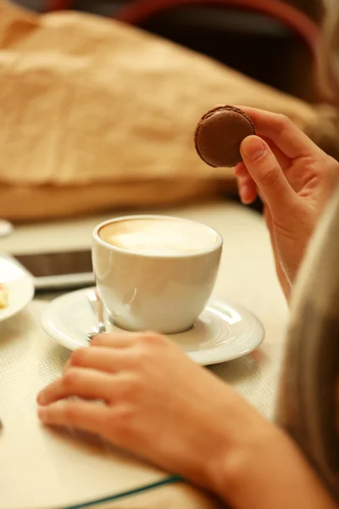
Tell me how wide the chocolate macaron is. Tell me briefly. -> roughly 1.8 inches
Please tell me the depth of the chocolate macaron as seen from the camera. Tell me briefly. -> 27.0 inches or so.
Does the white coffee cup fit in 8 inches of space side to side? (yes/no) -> yes
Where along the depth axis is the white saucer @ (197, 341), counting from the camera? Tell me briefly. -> The camera is 26.3 inches from the white saucer @ (197, 341).
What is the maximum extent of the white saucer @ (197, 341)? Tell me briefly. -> Looks like 6.1 inches.
